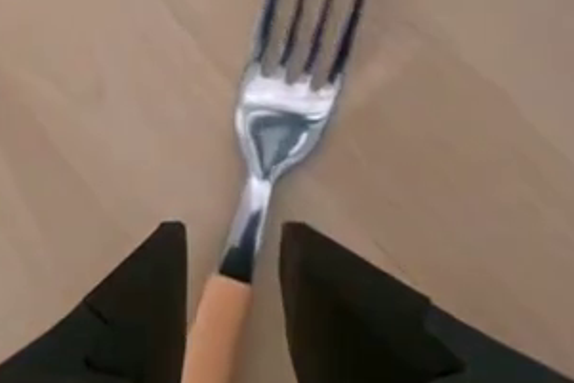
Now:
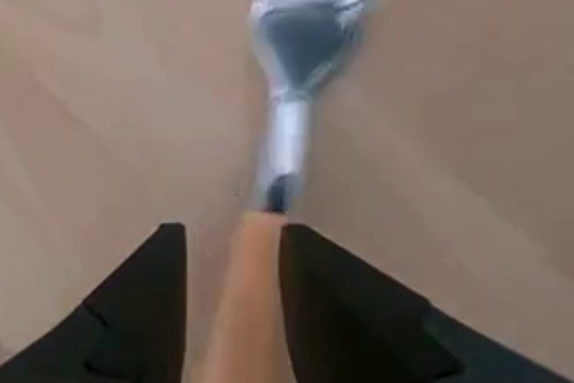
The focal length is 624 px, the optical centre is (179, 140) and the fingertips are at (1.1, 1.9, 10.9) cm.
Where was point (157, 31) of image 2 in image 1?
[154, 109]
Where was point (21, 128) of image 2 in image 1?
[27, 177]
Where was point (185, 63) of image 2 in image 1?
[176, 139]
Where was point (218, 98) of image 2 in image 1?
[200, 172]
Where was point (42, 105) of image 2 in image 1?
[47, 159]
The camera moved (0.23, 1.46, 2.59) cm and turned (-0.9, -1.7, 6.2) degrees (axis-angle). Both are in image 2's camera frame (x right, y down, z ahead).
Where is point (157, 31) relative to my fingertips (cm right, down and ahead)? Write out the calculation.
Match in image 1: (154, 109)
Lens distortion: small
Without the rotation = (154, 109) rotated by (0.9, 1.7, -6.2) degrees = (169, 101)
Shift in y = 101 − 31 = 70 px
Pixels from centre = 101 − 140 = -39 px
Depth = (focal length × move down − pixels from centre × move ahead) ÷ shift = (624 × 1.46 − (-39) × 2.59) ÷ 70 = (911.04 − (-101.01)) ÷ 70 = 1012.05 ÷ 70 = 14.5 cm
Right of the camera = (x − centre x) × depth ÷ focal length = (157 − 179) × 14.5 ÷ 624 = -0.5 cm
Down from the camera = (y − centre y) × depth ÷ focal length = (31 − 140) × 14.5 ÷ 624 = -2.5 cm
Offset = (right, down, depth) − fingertips = (-0.5, -2.5, 14.5) − (1.1, 1.9, 10.9) = (-1.6, -4.4, 3.6) cm
Is that point where the fingertips would close? no
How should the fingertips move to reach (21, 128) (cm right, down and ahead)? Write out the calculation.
Match in image 1: (27, 177)
Lens distortion: small
Without the rotation = (27, 177) rotated by (0.9, 1.7, -6.2) degrees = (51, 182)
Shift in y = 182 − 128 = 54 px
Pixels from centre = 182 − 140 = 42 px
Depth = (focal length × move down − pixels from centre × move ahead) ÷ shift = (624 × 1.46 − 42 × 2.59) ÷ 54 = (911.04 − 108.78) ÷ 54 = 802.26 ÷ 54 = 14.9 cm
Right of the camera = (x − centre x) × depth ÷ focal length = (21 − 179) × 14.9 ÷ 624 = -3.8 cm
Down from the camera = (y − centre y) × depth ÷ focal length = (128 − 140) × 14.9 ÷ 624 = -0.3 cm
Offset = (right, down, depth) − fingertips = (-3.8, -0.3, 14.9) − (1.1, 1.9, 10.9) = (-4.9, -2.2, 4.0) cm
Is that point where the fingertips would close? no
